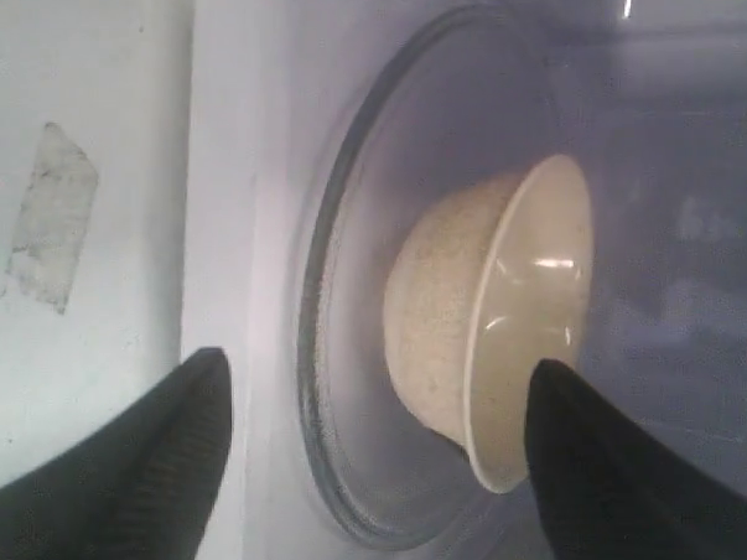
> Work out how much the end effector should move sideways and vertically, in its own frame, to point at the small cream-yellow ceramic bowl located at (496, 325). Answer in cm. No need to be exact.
Right: 5 centimeters and down: 4 centimeters
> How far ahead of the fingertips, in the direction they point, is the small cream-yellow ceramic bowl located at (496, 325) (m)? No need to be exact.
0.13 meters
